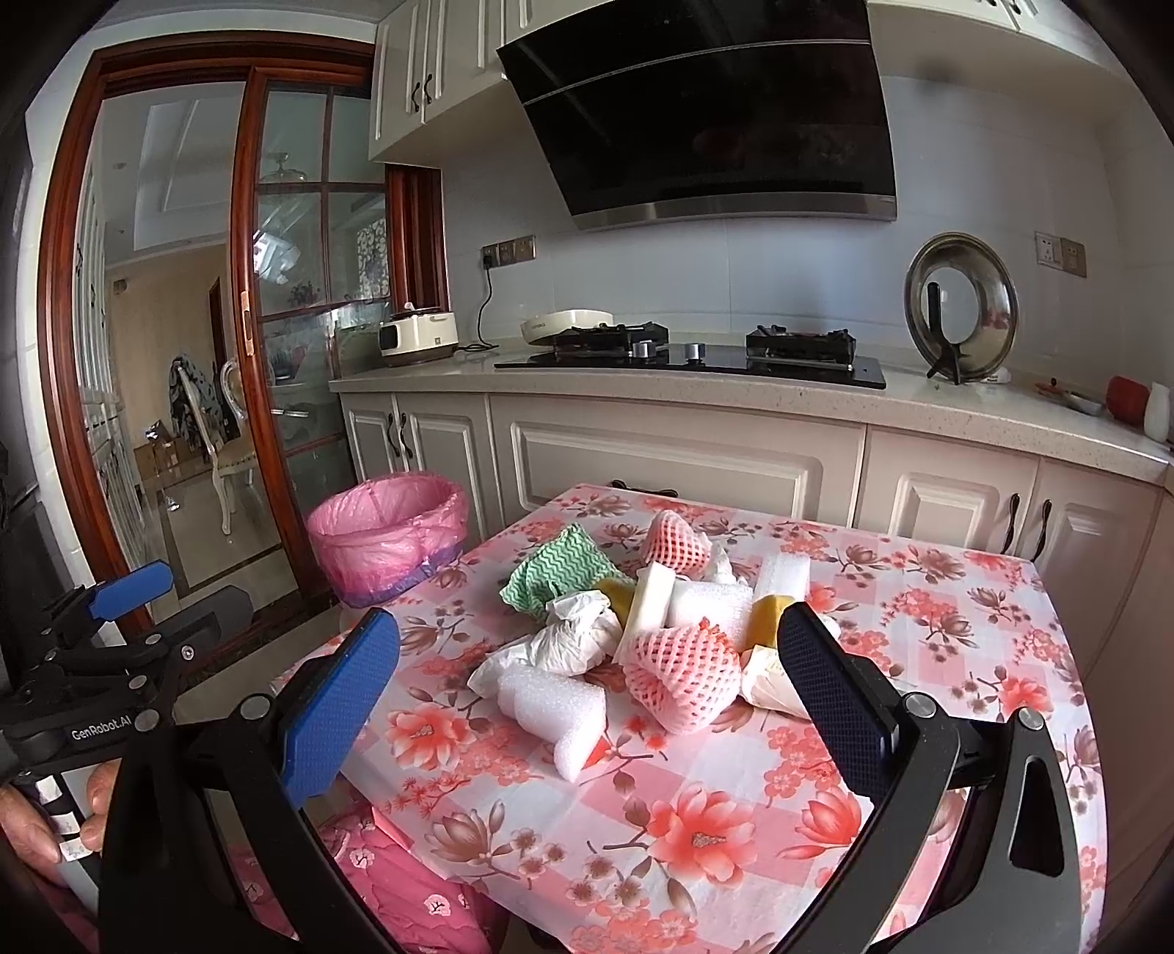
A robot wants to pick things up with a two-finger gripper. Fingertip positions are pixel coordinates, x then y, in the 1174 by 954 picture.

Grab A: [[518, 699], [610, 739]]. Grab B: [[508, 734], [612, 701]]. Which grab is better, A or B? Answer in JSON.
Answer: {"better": "B", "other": "finger_hits_object"}

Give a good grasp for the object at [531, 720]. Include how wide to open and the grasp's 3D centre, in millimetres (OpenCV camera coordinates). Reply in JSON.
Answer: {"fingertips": [[500, 724], [609, 700]], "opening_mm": 89, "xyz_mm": [-29, 180, 326]}

